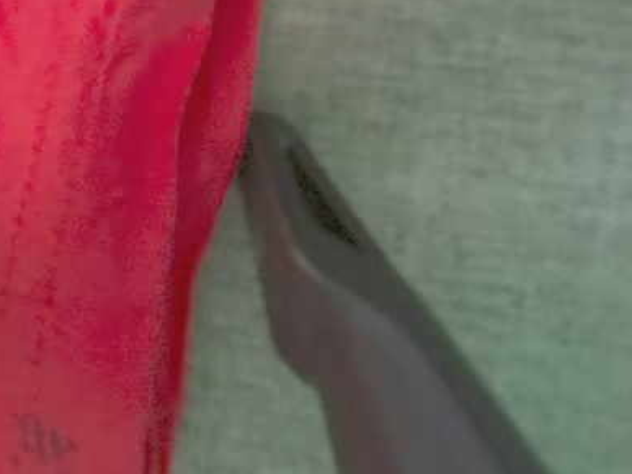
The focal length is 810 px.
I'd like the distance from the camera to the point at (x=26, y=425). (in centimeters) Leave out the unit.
10.7
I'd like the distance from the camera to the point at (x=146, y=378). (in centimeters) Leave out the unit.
10.5
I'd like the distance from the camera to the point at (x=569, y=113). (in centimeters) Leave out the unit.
9.8
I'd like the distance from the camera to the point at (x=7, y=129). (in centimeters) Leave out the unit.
9.1
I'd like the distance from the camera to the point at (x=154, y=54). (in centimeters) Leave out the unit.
8.9
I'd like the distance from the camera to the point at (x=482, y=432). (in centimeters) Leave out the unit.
7.4
